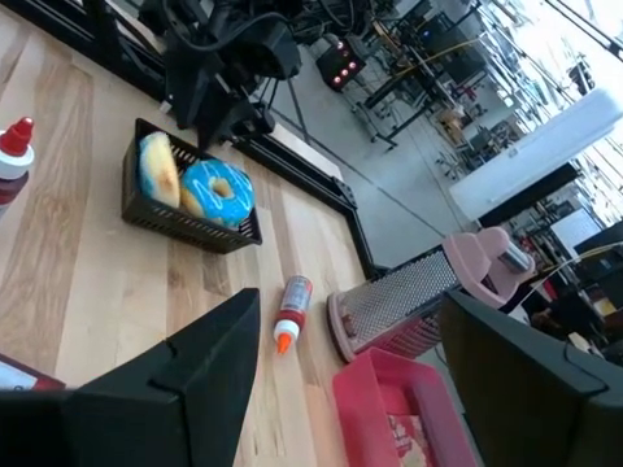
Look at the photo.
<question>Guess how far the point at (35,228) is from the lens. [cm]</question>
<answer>35 cm</answer>
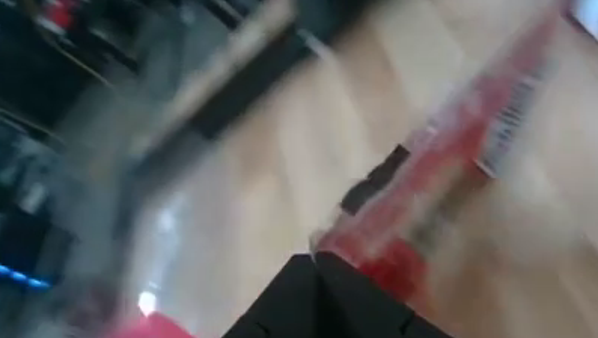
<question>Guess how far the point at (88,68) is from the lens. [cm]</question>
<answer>398 cm</answer>
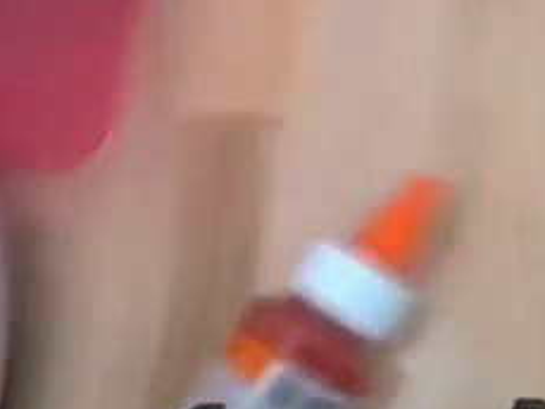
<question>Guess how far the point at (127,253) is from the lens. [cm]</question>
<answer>23 cm</answer>
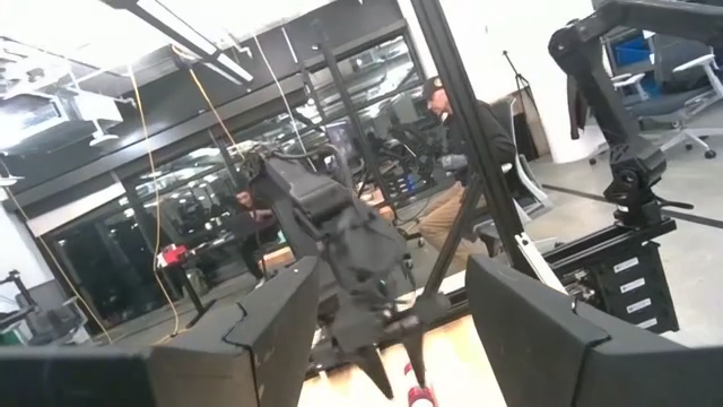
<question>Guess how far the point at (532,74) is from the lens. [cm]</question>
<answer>448 cm</answer>
